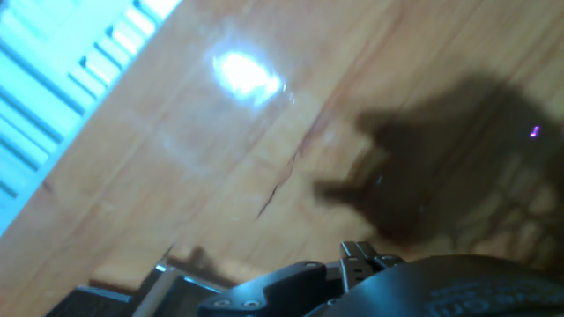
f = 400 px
(1) Tell me which of the point at (136, 303) and the point at (242, 294) sits nearer to the lens.
Solution: The point at (242, 294)
(2) i need the depth for the point at (411, 201)
Spell it out.
Solution: Forty-seven centimetres
(3) what depth is the point at (414, 20) at
Spell it out.
Solution: Forty-four centimetres
(4) Looking at this photo, what's the depth of the point at (288, 75)? Spell it out.
Solution: Forty-five centimetres
(5) Is the point at (511, 73) out past 90 centimetres from the camera? Yes or no?
Solution: No
